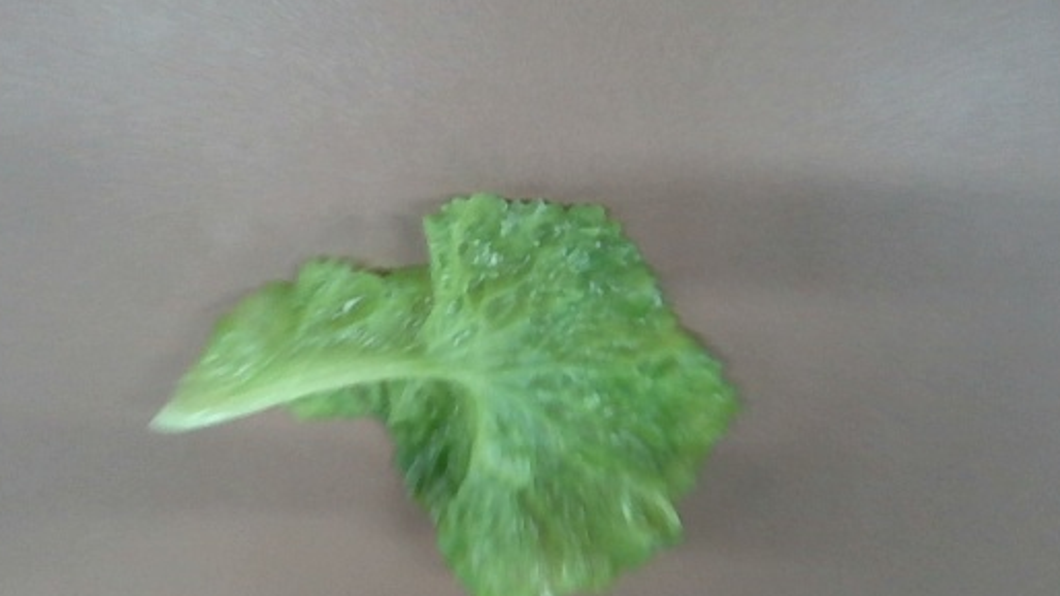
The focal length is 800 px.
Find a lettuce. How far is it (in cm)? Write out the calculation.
Location: (491, 403)
Opposite edges: (296, 272), (687, 490)
Apparent span = sqrt((687 - 296)^2 + (490 - 272)^2) = 448 px
Real span: about 14.4 cm
Distance = focal length * real span / apparent span = 800 * 14.4 / 448 = 25.7 cm
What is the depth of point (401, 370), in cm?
24.4
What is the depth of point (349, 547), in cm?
28.2
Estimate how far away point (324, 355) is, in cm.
24.3
